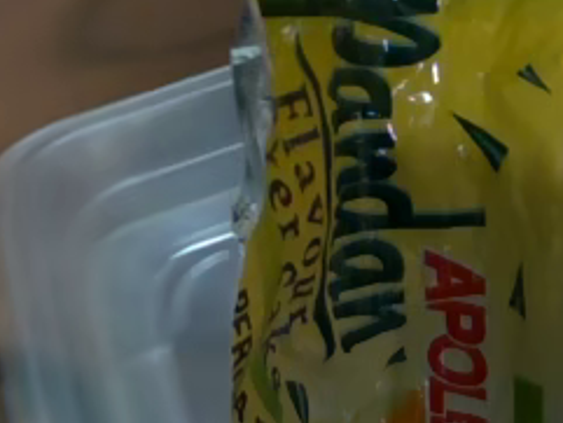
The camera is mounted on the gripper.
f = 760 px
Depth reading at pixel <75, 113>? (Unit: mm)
303
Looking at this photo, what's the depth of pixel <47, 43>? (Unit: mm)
313
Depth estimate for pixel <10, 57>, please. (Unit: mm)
313
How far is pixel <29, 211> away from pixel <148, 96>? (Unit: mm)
64
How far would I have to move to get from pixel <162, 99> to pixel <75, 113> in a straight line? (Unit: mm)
35
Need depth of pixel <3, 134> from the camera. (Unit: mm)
304
